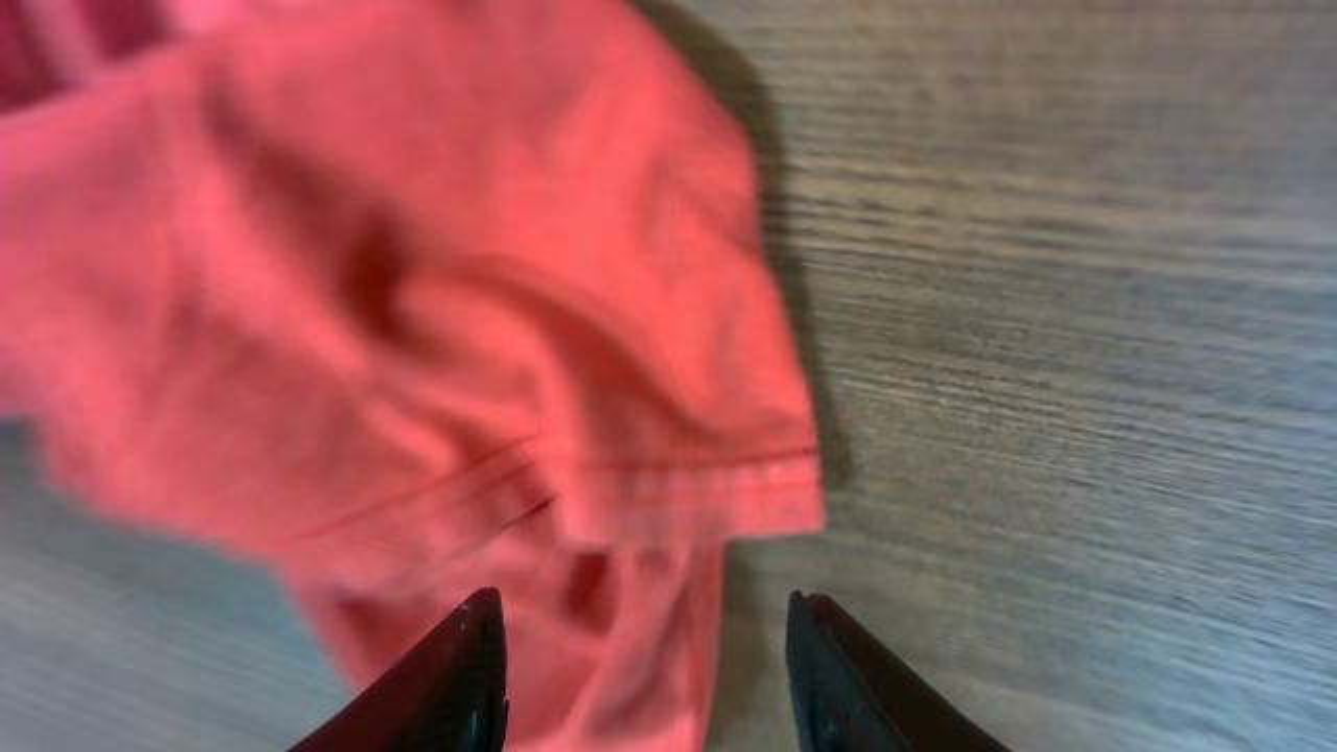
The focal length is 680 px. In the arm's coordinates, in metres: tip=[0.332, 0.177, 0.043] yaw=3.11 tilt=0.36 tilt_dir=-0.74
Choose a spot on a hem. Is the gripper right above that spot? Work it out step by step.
Hem: pixel (690, 491)
Going straight down, the gripper lands at: (714, 522)
Error right in the picture ≈ -0.004 m
Error up in the picture ≈ 0.006 m
Picture right, in the arm's axes = (cos(yaw), sin(yaw)) = (cos(3.11), sin(3.11)) = (-1.000, 0.032)
Picture up, in the arm's axes = (-sin(yaw), cos(yaw)) = (-0.032, -1.000)
Move = error right * picture right + error up * picture up = -0.004 * (-1.000, 0.032) + 0.006 * (-0.032, -1.000) = (0.004, -0.006) m
New position = tip + move = (0.332, 0.177) + (0.004, -0.006) = (0.336, 0.171) m
Distance to move = sqrt(0.004^2 + (-0.006)^2) = 0.007 m
Lined up (within 0.02 m)? 0.007 < 0.02, so yes
